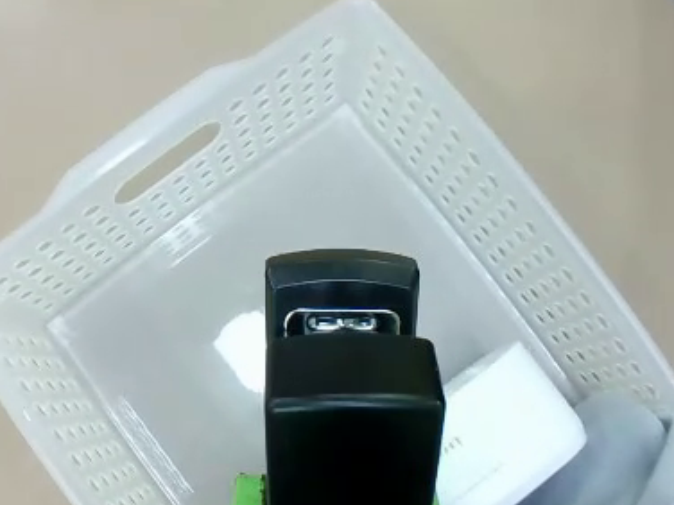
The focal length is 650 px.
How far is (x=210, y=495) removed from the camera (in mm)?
282

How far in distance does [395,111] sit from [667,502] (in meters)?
0.201

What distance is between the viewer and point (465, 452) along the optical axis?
0.732 ft

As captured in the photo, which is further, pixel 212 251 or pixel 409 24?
pixel 409 24

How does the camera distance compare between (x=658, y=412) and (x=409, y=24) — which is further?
(x=409, y=24)

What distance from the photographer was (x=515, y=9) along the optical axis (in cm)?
35.5

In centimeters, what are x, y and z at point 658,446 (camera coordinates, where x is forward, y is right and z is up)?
(22.3, 12.6, -7.2)

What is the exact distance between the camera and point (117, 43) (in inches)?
13.23

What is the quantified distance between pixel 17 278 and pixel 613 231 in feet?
0.954

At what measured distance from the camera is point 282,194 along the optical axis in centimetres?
31.9

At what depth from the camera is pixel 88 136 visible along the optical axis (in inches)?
12.67

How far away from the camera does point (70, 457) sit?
22.4 cm

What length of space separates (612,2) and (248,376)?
1.019 feet

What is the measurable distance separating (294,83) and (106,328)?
0.145m

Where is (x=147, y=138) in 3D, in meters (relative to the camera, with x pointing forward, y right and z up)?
(0.244, -0.073, 0.045)

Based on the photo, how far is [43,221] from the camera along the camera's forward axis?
0.233 m

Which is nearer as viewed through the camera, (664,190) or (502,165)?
(502,165)
